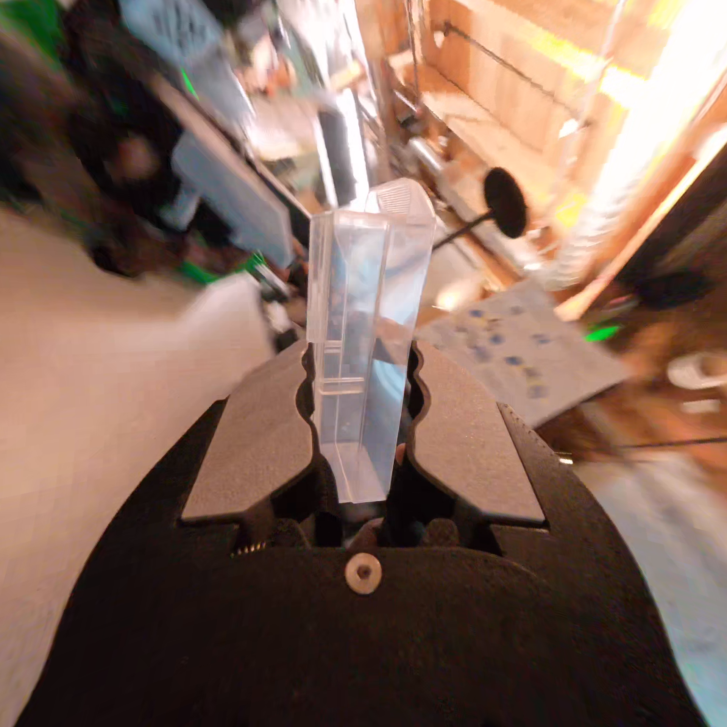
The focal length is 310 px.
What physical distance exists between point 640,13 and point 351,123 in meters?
2.785

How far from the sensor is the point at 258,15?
1.376 m

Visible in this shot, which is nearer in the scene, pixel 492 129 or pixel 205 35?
pixel 205 35

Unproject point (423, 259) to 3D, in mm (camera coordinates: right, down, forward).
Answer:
(22, -39, 114)

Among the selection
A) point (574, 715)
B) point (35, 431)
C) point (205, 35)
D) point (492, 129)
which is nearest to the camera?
point (574, 715)

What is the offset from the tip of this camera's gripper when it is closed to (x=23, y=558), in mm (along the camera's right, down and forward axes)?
(-171, 106, 9)

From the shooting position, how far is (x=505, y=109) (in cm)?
346.0

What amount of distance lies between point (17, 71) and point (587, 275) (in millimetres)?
3996

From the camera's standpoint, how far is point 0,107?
19.6cm

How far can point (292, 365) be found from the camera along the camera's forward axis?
0.354ft

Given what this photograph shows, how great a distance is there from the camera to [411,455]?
7.5 cm

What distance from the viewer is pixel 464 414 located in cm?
8.8

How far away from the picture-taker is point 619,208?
79.41 inches

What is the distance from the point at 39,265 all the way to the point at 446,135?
5.681m

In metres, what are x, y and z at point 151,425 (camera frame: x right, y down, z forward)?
(-0.185, 0.054, 0.266)

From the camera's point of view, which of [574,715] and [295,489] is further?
[295,489]

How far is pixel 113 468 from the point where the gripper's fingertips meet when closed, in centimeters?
20.9

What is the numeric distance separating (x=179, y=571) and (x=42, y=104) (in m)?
0.227

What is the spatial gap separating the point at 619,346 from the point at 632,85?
2767 mm

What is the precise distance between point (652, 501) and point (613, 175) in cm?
393.5

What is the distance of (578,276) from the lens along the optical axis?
2.779 meters

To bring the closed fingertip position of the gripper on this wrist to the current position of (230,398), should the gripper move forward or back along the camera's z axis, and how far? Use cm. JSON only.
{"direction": "back", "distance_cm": 5.2}

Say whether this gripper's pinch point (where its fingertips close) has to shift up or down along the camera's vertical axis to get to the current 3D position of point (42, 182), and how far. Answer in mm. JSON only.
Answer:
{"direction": "up", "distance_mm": 144}

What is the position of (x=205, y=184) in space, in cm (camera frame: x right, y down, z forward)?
(-5.7, -6.5, 11.0)

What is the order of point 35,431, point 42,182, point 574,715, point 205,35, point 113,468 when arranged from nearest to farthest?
point 574,715
point 205,35
point 35,431
point 113,468
point 42,182

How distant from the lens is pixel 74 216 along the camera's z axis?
289 millimetres
